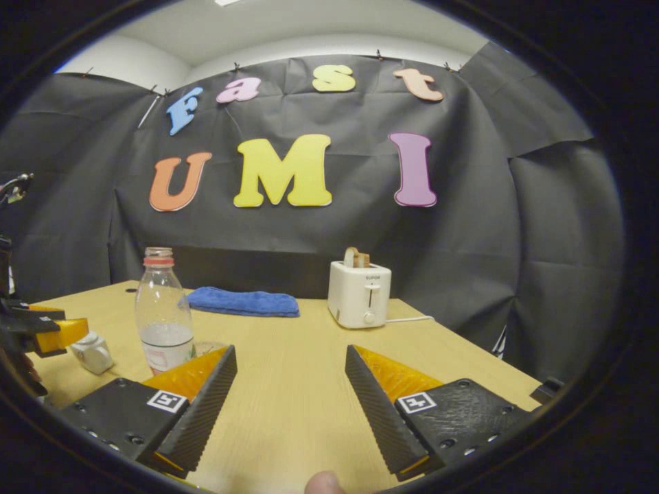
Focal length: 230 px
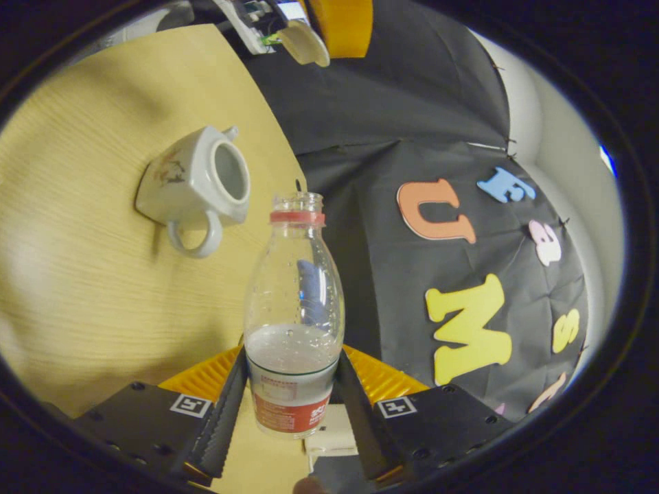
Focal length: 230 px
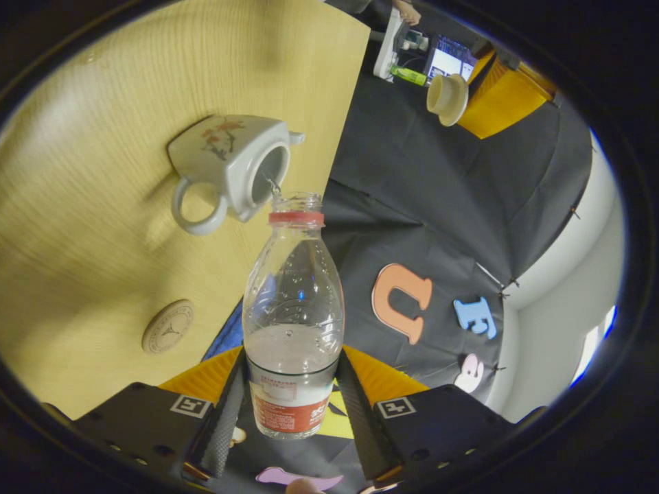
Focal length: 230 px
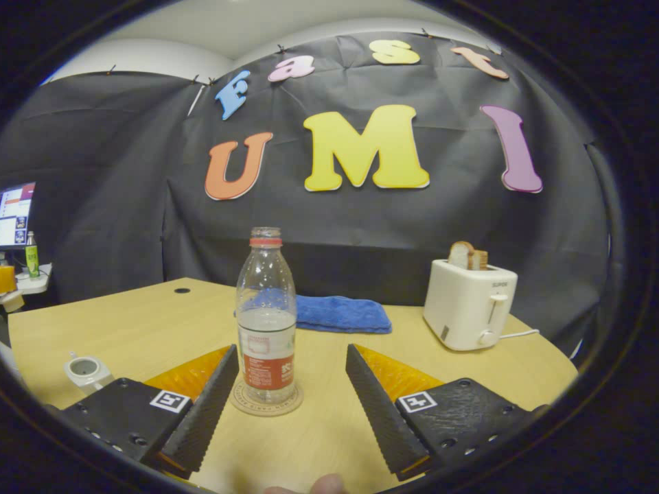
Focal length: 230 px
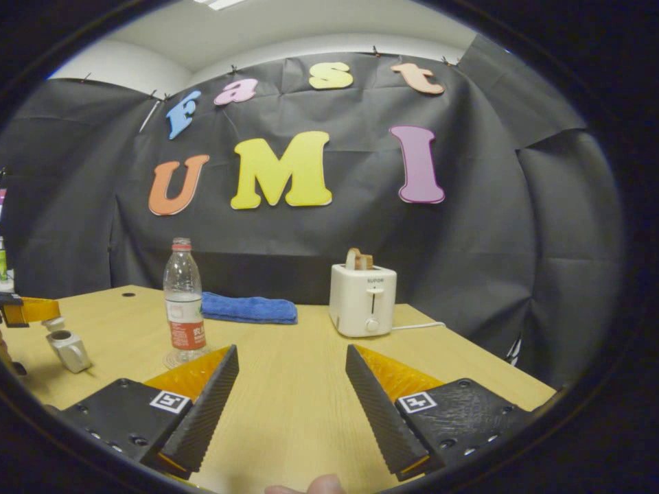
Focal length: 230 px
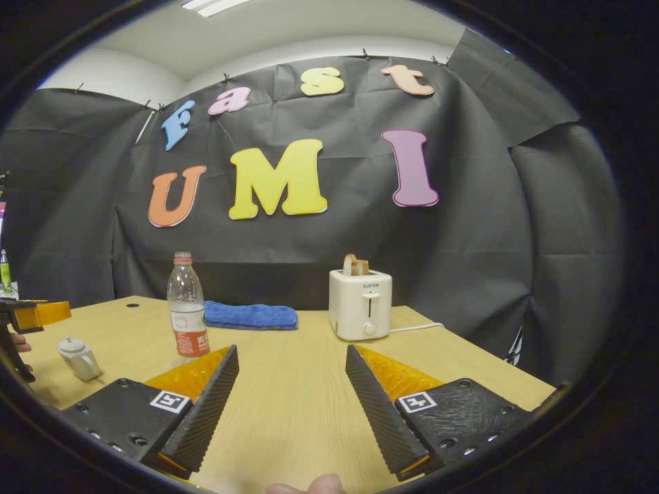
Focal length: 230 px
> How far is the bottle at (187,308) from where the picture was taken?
Looking through the camera, the bottle at (187,308) is about 0.256 metres away.
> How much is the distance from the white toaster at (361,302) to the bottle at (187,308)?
The white toaster at (361,302) and the bottle at (187,308) sit about 0.317 metres from each other.
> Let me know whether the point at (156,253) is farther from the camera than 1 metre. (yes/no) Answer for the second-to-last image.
no
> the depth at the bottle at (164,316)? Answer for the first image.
Seen from the camera, the bottle at (164,316) lies at a depth of 0.142 metres.
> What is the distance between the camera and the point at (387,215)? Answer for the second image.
The image puts the point at (387,215) at a depth of 0.792 metres.
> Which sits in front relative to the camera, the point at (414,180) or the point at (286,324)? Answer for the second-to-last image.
Between the point at (414,180) and the point at (286,324), the one closer to the camera is the point at (286,324).
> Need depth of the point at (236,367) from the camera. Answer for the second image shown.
The camera is separated from the point at (236,367) by 0.090 metres.
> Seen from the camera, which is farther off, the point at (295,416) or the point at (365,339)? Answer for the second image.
Between the point at (365,339) and the point at (295,416), the one that lies farther from the camera is the point at (365,339).
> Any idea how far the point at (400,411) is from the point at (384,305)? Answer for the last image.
Measured in 3D, the distance from the point at (400,411) to the point at (384,305) is 0.388 metres.
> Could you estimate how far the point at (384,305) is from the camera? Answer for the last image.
The point at (384,305) has a depth from the camera of 0.439 metres.
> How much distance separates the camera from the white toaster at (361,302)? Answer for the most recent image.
From the look of it, the white toaster at (361,302) is 0.436 metres from the camera.
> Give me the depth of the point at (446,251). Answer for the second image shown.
The point at (446,251) has a depth from the camera of 0.700 metres.
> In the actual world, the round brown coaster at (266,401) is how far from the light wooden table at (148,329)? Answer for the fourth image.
Going straight from the round brown coaster at (266,401) to the light wooden table at (148,329) covers 0.300 metres.
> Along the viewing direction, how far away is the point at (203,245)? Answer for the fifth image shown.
The point at (203,245) lies at roughly 0.709 metres from the camera.
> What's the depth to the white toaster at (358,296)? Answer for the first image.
The z-distance from the camera to the white toaster at (358,296) is 0.480 metres.
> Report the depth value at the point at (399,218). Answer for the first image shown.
The distance from the camera to the point at (399,218) is 0.698 metres.
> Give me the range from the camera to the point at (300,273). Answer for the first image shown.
Seen from the camera, the point at (300,273) lies at a depth of 0.730 metres.
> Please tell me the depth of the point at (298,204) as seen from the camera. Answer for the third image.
The camera sees the point at (298,204) at a depth of 0.103 metres.
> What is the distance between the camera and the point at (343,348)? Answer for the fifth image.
The z-distance from the camera to the point at (343,348) is 0.381 metres.
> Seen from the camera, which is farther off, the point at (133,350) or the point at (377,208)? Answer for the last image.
Of the point at (133,350) and the point at (377,208), the one sitting further away is the point at (377,208).
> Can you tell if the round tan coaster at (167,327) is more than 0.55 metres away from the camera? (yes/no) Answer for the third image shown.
no
